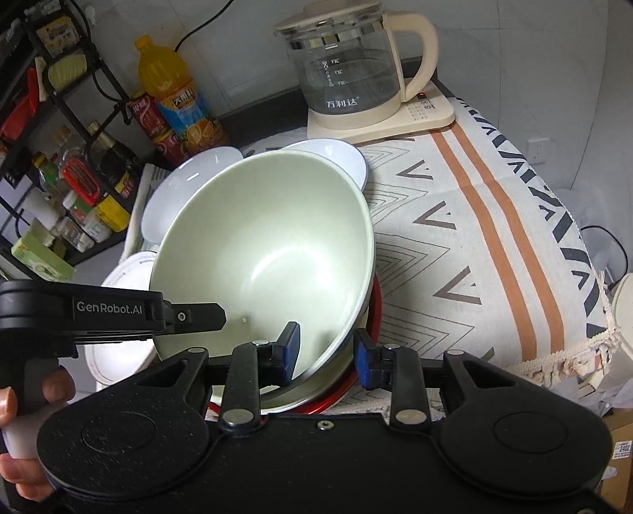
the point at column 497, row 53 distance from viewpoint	420 mm.
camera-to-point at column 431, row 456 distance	44 mm.
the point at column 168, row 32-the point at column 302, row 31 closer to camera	The point at column 302, row 31.
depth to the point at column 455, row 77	480 mm.
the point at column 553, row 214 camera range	248 mm.
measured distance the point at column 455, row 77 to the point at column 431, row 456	657 mm.
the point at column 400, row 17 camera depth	267 mm.
